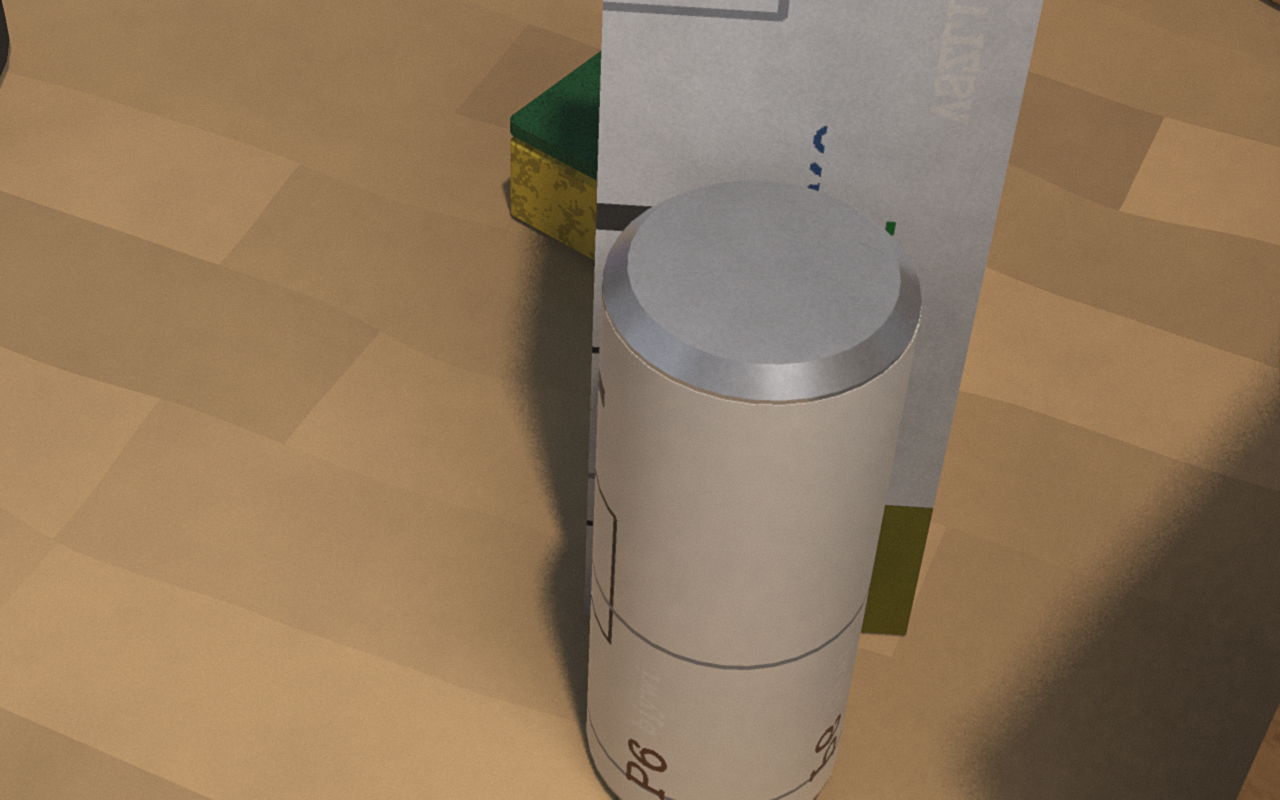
<question>Estimate depth: the can at <740, 486>. (in inches)</question>
<answer>Roughly 13.1 inches</answer>
<question>The point at <925, 339> closer than the point at <105, 105>? Answer yes or no.</question>
<answer>Yes</answer>
<question>ok so the point at <946, 624> and the point at <645, 119>, which one is further away from the camera in this shot</question>
<answer>The point at <946, 624></answer>
<question>Does the point at <687, 776> lie beyond 9 inches of the camera? Answer yes or no.</question>
<answer>Yes</answer>
<question>Please verify whether the lens is less than 10 inches from the point at <1158, 245>. Answer yes or no.</question>
<answer>No</answer>
<question>What depth does the camera see the point at <1002, 350> at in inches?</question>
<answer>Roughly 20.3 inches</answer>
